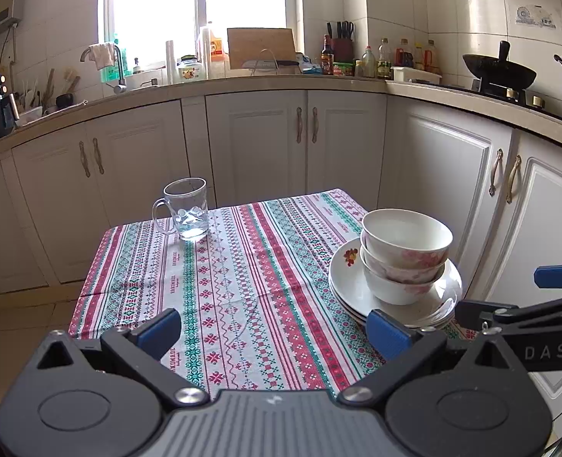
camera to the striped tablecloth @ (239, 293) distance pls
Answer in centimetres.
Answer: 39.1
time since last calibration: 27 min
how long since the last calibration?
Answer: 27 min
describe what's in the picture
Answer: A black gripper with blue pads reaches over a table with a patterned striped cloth, a glass mug and a stack of bowls on plates, with kitchen cabinets and a cluttered counter behind.
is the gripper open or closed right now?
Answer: It's open
